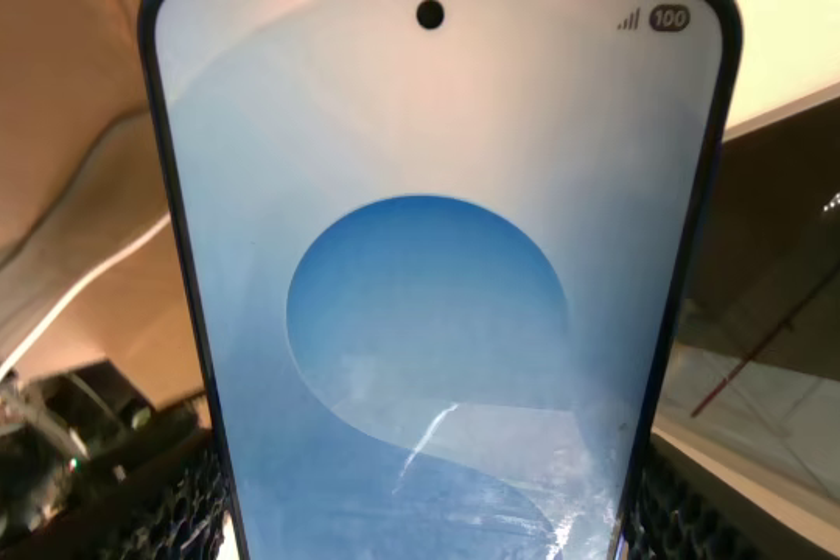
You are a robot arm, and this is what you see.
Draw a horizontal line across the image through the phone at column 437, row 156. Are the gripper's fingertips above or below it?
below
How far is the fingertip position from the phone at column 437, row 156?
approx 5.6 cm
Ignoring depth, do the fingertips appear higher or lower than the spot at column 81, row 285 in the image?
lower
